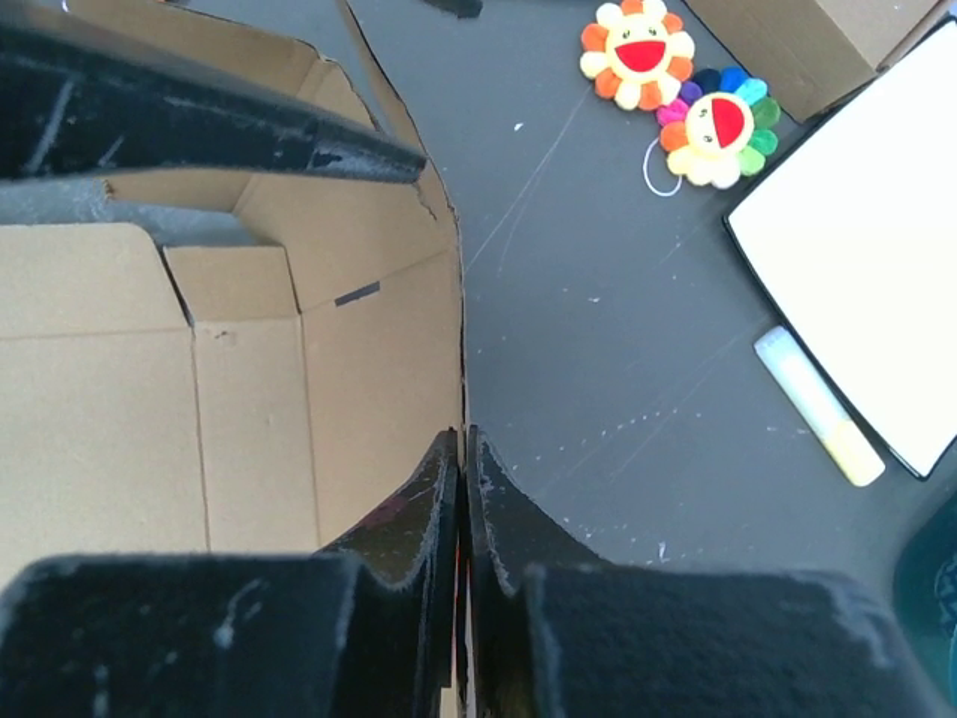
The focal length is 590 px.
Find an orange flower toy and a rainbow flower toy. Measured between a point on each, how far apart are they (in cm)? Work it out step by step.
Orange flower toy: at (639, 45), depth ≈ 34.0 cm
Rainbow flower toy: at (721, 127), depth ≈ 34.8 cm
Difference in the image plane ≈ 6.8 cm
Depth difference = 34.8 − 34.0 = 0.8 cm
Straight-line distance = √(difference in the image plane² + depth difference²) = √(6.8² + 0.8²) = 6.8 cm
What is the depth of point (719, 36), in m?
0.365
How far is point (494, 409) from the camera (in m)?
0.345
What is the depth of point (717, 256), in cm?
36.9
